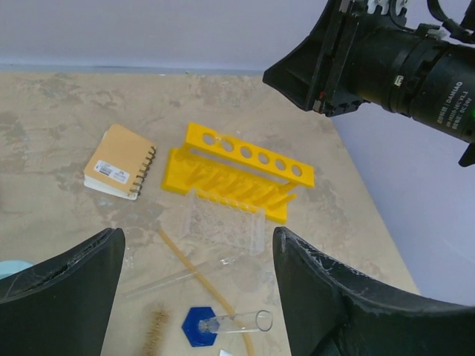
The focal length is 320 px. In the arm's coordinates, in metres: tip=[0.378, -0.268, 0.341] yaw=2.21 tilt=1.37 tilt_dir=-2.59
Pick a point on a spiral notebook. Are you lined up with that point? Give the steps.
Spiral notebook: at (116, 170)
Where the gripper would land, going straight down: (106, 315)
Gap right in the picture ≈ -0.021 m, after correcting for the viewing angle (in raw pixels, the point is right of the landing spot)
Gap up in the picture ≈ 0.201 m
Picture right, in the arm's axes = (cos(yaw), sin(yaw)) = (cos(2.21), sin(2.21)) = (-0.597, 0.803)
Picture up, in the arm's axes = (-sin(yaw), cos(yaw)) = (-0.803, -0.597)
Move = gap right × picture right + gap up × picture up = -0.021 × (-0.597, 0.803) + 0.201 × (-0.803, -0.597) = (-0.149, -0.137) m
New position = tip + move = (0.378, -0.268) + (-0.149, -0.137) = (0.229, -0.405) m
Distance to move = √((-0.149)² + (-0.137)²) = 0.202 m
Lined up (within 0.02 m)? 0.202 ≥ 0.02, so no
